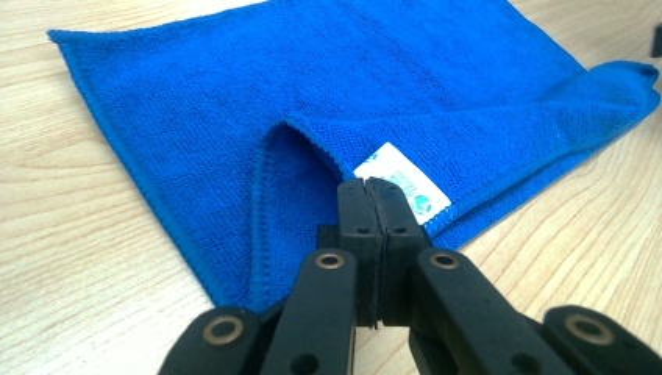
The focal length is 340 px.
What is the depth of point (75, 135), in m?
0.132
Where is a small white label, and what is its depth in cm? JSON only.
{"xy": [387, 166], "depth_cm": 13.1}
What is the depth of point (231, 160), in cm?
13.7
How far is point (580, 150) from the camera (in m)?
0.190
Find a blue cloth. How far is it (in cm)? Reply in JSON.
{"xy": [247, 99], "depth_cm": 16.0}
